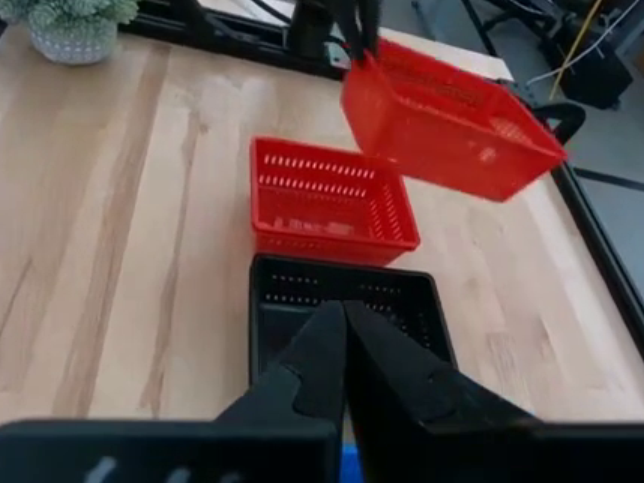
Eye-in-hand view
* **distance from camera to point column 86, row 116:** 0.492 m
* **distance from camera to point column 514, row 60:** 2.931 m
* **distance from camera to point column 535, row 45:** 3.181 m
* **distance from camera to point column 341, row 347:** 0.082 m
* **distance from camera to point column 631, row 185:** 2.496 m
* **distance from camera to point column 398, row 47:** 0.385 m
